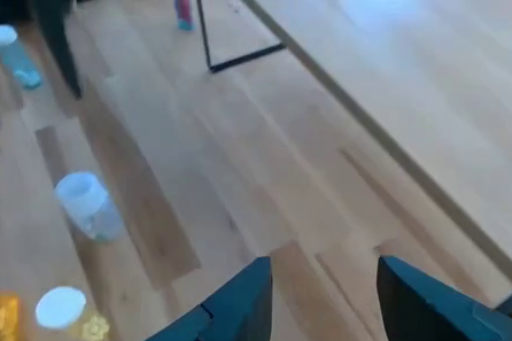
(1) To move the orange bottle at column 1, row 331 toward the frame edge it is already nearest, should the wrist yaw left or right?
Solution: Right
(2) If x were measured rightward from the left edge, which of the orange bottle at column 1, row 331 and the image centre would have the higher x, the object or the centre?
Solution: The centre
